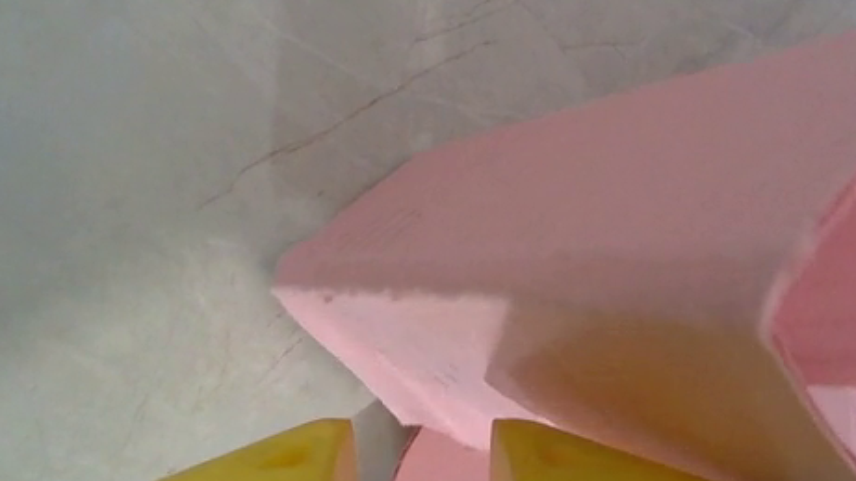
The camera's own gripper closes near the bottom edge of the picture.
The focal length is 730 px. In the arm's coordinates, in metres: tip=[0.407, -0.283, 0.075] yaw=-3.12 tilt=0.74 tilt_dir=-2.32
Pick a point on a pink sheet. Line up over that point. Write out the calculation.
Pink sheet: pixel (673, 270)
Going straight down, the gripper lands at: (274, 385)
Offset right in the picture ≈ 0.000 m
Offset up in the picture ≈ 0.026 m
Picture right, in the arm's axes = (cos(yaw), sin(yaw)) = (cos(-3.12), sin(-3.12)) = (-1.000, -0.022)
Picture up, in the arm's axes = (-sin(yaw), cos(yaw)) = (0.022, -1.000)
Move = offset right × picture right + offset up × picture up = 0.000 × (-1.000, -0.022) + 0.026 × (0.022, -1.000) = (0.001, -0.026) m
Target = tip + move = (0.407, -0.283) + (0.001, -0.026) = (0.408, -0.309) m
Distance to move = √(0.001² + (-0.026)²) = 0.026 m
Lined up already (within 0.02 m)? 0.026 ≥ 0.02, so no
